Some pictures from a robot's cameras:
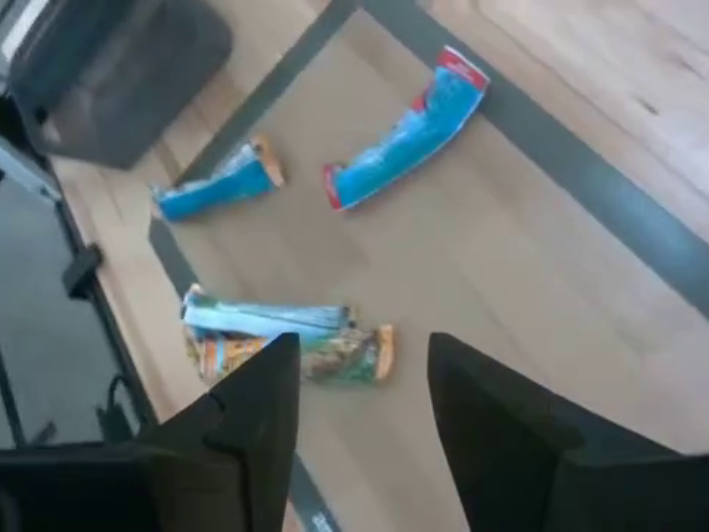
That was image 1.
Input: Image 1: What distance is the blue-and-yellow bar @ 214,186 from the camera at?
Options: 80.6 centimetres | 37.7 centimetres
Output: 37.7 centimetres
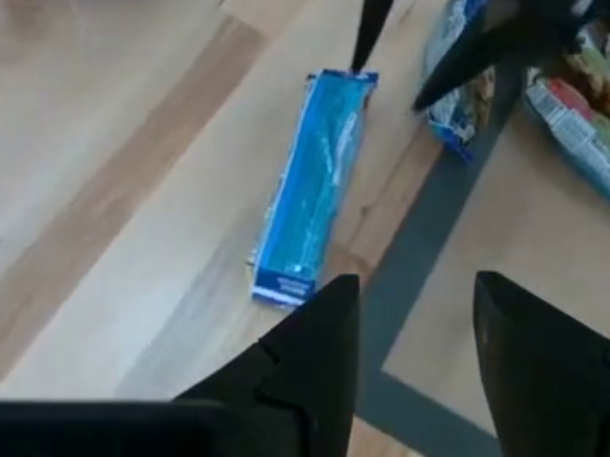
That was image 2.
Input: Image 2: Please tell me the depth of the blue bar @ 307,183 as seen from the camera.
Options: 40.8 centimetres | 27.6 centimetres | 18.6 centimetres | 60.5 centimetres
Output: 27.6 centimetres
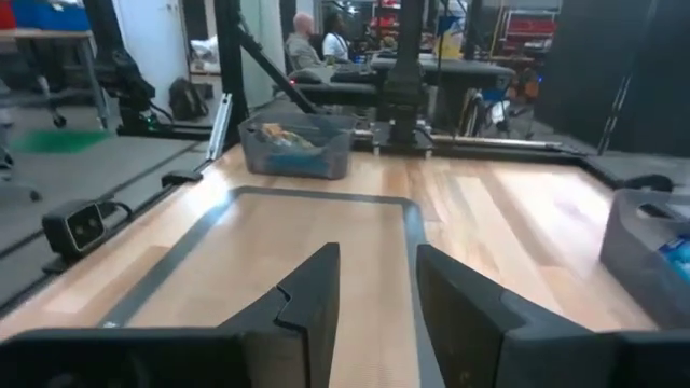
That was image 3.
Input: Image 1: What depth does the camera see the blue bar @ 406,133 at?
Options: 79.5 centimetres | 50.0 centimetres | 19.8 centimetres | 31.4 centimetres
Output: 31.4 centimetres
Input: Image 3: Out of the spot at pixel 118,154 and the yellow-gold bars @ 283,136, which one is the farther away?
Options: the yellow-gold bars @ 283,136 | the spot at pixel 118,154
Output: the spot at pixel 118,154
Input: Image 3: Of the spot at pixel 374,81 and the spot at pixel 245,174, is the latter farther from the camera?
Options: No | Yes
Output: No
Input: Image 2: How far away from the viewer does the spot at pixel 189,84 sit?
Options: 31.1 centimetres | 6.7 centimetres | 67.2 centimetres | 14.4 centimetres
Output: 31.1 centimetres
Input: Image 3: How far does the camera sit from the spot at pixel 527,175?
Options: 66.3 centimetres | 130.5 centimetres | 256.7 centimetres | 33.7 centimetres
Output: 66.3 centimetres
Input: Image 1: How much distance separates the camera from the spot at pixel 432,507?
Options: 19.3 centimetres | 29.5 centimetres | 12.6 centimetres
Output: 29.5 centimetres
